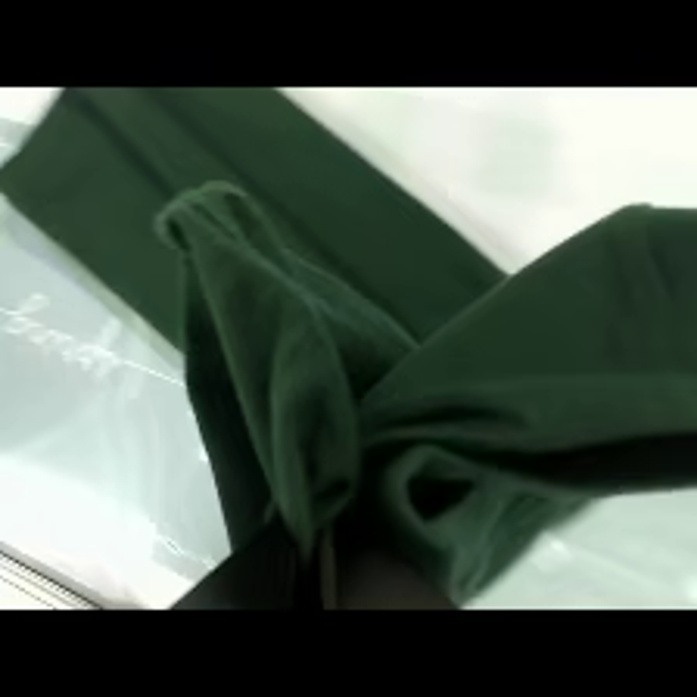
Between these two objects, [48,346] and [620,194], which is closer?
[620,194]

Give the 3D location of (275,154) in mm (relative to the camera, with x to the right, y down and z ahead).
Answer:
(-17, -145, 441)

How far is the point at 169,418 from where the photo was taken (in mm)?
507

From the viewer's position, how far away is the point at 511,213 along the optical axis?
0.403m

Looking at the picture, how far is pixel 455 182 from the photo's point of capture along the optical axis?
0.413 meters

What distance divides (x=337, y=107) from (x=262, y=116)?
4.7cm

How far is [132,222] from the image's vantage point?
0.468 meters

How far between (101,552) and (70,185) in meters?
0.273

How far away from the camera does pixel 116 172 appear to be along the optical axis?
467mm

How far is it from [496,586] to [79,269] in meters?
0.349

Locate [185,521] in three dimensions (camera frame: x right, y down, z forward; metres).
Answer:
(-0.085, 0.097, 0.518)

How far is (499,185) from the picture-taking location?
404 millimetres

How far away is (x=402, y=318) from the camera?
427 mm

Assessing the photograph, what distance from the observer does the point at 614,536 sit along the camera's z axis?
1.319 feet

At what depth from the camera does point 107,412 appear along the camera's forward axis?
524 mm

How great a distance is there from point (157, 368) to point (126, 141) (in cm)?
15.1

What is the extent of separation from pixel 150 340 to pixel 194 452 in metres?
0.084

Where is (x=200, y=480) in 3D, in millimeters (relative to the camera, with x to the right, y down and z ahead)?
(-72, 67, 507)

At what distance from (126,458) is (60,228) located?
0.170 m

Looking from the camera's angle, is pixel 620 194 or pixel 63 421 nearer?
pixel 620 194
